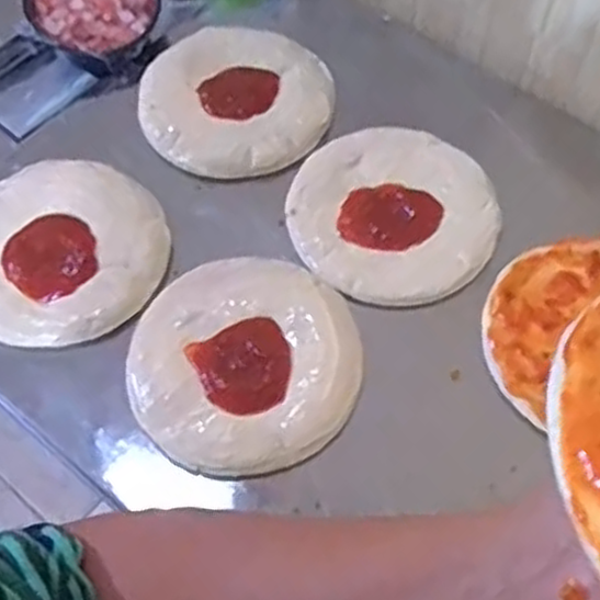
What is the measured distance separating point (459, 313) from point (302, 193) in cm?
20.9

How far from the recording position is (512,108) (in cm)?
93.7

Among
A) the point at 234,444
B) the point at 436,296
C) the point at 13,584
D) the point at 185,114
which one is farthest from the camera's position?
the point at 185,114

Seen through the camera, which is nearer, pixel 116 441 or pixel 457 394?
pixel 116 441

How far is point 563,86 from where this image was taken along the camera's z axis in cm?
85.6

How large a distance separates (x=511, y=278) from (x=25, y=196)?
0.475m

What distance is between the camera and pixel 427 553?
32.9 cm

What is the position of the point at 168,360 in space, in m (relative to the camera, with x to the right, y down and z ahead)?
(-0.115, 0.053, 0.710)

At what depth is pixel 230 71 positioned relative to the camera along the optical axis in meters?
0.874

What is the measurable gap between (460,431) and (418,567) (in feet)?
1.788

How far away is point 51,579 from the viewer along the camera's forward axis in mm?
326

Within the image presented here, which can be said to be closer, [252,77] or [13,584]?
[13,584]

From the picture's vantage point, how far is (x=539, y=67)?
34.28 inches

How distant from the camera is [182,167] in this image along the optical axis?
0.835 metres

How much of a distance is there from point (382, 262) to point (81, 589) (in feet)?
1.617

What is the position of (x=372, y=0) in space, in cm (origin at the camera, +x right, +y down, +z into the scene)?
(8.8, -36.6, 96.8)

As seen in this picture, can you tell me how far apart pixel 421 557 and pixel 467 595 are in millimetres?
23

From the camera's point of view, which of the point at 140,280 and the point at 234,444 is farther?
the point at 140,280

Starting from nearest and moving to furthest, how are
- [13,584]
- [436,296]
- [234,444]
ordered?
1. [13,584]
2. [234,444]
3. [436,296]

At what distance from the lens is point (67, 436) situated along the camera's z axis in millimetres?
711

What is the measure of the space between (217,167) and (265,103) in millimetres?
96

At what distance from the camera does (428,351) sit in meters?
0.856

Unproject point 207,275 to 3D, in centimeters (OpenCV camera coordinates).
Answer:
(-8.7, -2.3, 76.3)
